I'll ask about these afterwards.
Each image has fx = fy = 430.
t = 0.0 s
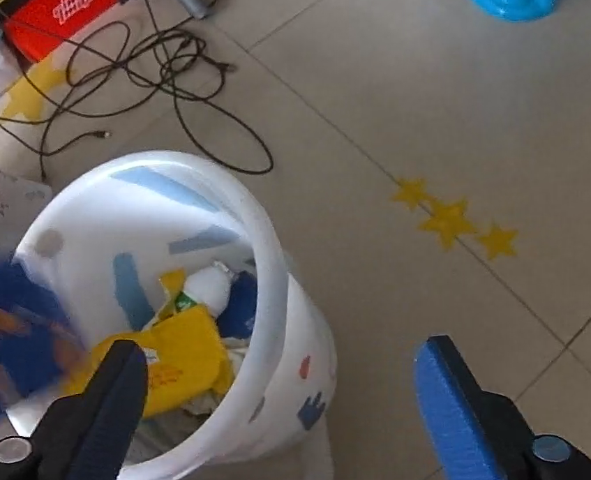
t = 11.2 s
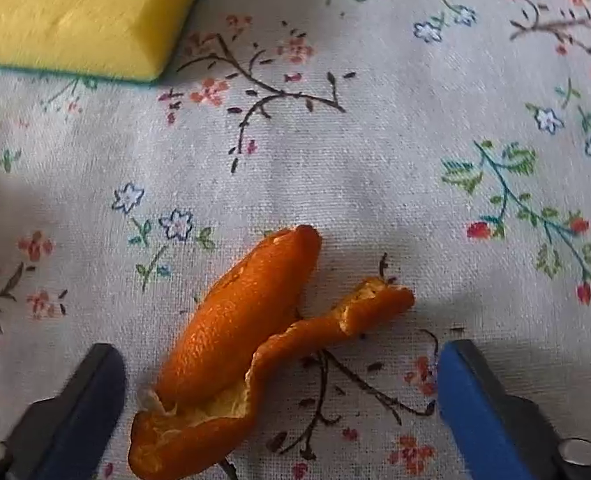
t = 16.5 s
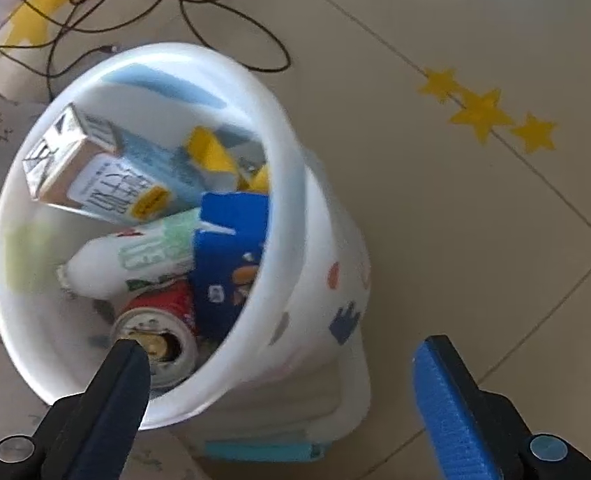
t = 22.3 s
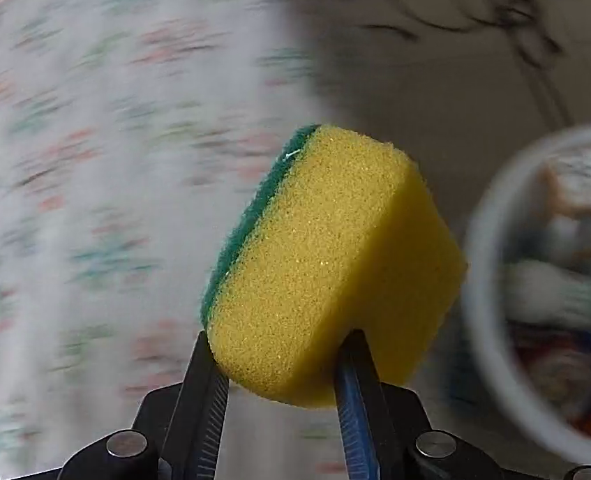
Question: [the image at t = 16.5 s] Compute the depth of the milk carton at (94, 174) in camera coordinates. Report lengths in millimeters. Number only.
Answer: 248

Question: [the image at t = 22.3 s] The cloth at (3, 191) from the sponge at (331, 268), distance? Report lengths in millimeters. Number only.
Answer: 254

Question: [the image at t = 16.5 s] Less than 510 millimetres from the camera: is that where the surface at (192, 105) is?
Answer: Yes

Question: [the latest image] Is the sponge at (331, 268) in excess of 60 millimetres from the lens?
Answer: Yes

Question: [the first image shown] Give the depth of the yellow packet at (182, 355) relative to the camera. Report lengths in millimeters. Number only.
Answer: 314

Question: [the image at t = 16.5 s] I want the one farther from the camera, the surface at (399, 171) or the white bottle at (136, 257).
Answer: surface at (399, 171)

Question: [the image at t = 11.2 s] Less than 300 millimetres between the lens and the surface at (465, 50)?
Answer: Yes

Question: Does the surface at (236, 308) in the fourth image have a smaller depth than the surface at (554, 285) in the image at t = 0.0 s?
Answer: Yes

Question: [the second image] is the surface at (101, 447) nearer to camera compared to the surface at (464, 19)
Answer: Yes

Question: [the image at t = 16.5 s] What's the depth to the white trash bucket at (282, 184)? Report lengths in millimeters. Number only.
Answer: 189

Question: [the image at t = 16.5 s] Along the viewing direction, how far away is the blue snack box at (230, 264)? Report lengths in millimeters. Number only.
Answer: 275

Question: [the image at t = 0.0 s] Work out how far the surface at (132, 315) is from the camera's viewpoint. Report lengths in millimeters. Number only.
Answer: 371

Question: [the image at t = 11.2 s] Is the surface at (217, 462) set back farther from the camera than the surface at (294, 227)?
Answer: No

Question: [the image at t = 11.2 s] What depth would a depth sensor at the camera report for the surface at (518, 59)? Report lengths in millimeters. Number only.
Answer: 132

